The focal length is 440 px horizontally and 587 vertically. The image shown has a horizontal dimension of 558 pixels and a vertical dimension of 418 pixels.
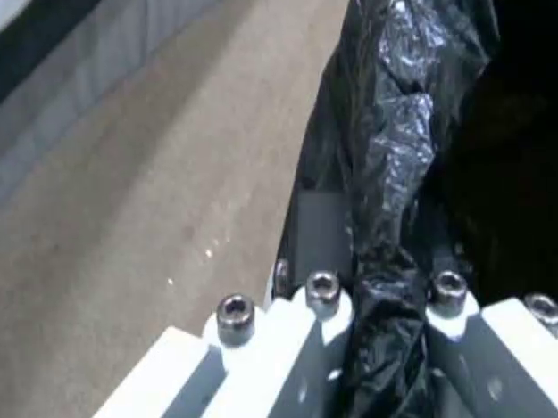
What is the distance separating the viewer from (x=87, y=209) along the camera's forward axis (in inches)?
23.72

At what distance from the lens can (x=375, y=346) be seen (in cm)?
8.7

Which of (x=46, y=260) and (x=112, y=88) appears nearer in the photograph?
(x=46, y=260)

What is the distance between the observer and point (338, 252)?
9.7 centimetres

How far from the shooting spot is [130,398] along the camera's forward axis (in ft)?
0.229

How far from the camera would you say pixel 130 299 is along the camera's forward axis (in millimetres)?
553

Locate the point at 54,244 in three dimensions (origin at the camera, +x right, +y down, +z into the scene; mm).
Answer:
(-280, 33, 573)

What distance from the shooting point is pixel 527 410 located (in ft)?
0.217

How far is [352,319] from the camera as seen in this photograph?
88 millimetres

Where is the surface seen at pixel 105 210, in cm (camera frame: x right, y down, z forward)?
(-22.9, 0.1, 60.5)

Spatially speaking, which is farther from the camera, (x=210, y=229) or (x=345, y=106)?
(x=210, y=229)

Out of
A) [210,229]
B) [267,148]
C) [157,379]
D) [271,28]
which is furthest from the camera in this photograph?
[271,28]

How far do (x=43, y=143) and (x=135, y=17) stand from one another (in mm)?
190

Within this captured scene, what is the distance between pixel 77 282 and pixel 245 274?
0.203 meters

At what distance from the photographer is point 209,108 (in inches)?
28.29

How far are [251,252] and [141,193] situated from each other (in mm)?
167

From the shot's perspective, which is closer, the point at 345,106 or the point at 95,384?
the point at 345,106

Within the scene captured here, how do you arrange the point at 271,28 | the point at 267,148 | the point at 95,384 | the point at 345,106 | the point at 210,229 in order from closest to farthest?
1. the point at 345,106
2. the point at 95,384
3. the point at 210,229
4. the point at 267,148
5. the point at 271,28

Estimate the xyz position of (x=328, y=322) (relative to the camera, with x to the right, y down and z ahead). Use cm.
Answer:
(1.0, 1.7, 8.8)

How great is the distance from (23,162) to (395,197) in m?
0.620

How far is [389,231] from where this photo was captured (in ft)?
0.305

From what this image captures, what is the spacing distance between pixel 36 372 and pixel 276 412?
0.518 metres

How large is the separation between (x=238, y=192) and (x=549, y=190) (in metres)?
0.483
